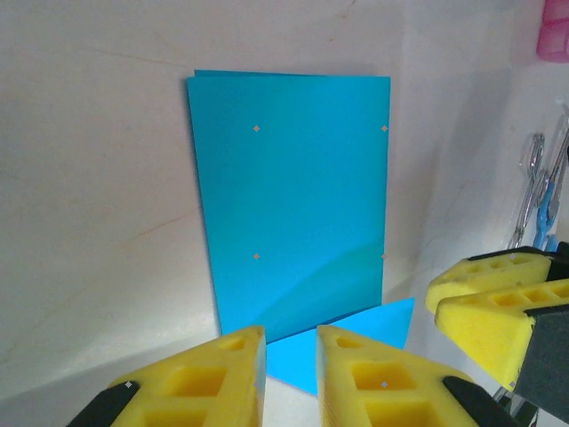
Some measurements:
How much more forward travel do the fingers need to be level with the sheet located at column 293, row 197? roughly 5.9 cm
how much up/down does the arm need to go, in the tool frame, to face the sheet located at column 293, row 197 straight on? up: 1.7 cm
